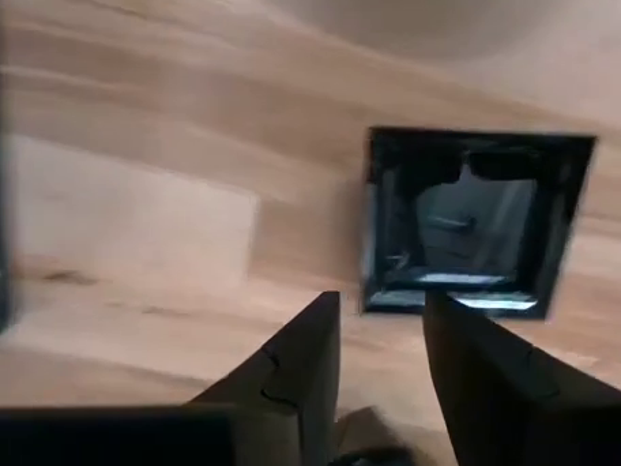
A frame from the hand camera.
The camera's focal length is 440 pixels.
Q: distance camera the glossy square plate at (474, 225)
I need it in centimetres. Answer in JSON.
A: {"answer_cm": 14}
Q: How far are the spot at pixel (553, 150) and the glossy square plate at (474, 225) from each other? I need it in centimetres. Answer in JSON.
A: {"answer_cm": 3}
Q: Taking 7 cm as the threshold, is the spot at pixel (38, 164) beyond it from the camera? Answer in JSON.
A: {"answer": true}
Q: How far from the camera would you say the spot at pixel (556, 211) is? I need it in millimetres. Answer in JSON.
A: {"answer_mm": 137}
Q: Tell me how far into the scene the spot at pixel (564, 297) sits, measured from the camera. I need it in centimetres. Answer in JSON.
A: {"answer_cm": 16}
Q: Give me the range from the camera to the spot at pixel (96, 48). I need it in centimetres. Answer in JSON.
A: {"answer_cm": 14}
